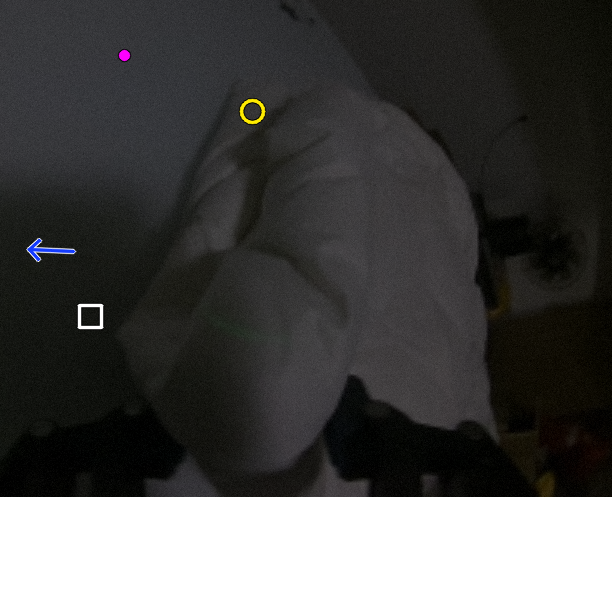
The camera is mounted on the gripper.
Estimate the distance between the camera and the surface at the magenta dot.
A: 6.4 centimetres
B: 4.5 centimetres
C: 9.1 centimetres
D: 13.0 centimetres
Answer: D
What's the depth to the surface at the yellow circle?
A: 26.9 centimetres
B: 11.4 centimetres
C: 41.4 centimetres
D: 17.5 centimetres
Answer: D
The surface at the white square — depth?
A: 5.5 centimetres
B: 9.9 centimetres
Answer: B
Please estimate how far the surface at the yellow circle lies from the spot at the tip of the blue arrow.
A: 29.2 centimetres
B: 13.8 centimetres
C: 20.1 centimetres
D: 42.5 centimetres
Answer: B
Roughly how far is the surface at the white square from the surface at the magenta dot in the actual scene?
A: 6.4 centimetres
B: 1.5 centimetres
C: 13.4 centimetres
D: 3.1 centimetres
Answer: C
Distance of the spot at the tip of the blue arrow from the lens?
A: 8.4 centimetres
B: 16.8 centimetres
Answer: A
